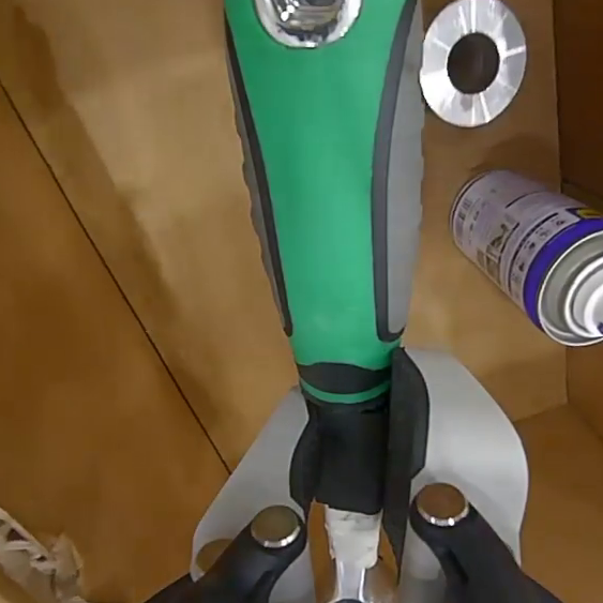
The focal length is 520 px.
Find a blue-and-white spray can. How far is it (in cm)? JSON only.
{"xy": [552, 257], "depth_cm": 17.6}
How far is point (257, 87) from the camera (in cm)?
7.4
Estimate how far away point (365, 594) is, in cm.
12.7
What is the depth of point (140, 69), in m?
0.195
